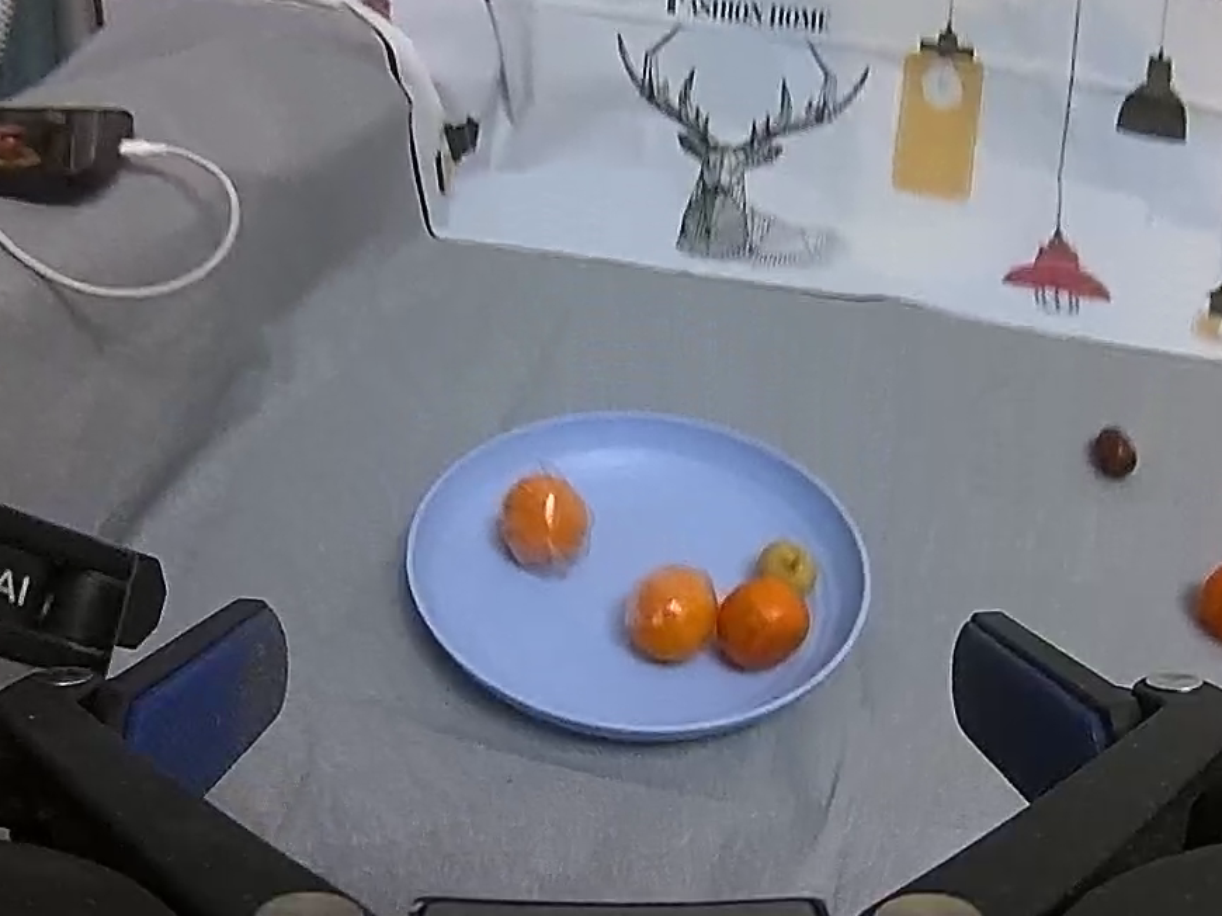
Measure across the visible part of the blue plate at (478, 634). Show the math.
Actual span: about 19.7 cm
Edges: (405, 578), (868, 578)
Span in pixels = 868 - 405 = 463 px
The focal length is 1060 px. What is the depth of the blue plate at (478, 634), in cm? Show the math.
Depth = focal length * actual span / span in pixels = 1060 * 19.7 / 463 = 45.1 cm
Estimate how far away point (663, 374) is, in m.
0.604
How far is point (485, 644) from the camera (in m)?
0.418
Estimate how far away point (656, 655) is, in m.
0.408
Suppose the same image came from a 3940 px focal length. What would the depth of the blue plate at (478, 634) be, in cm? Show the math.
Depth = focal length * actual span / span in pixels = 3940 * 19.7 / 463 = 167.6 cm
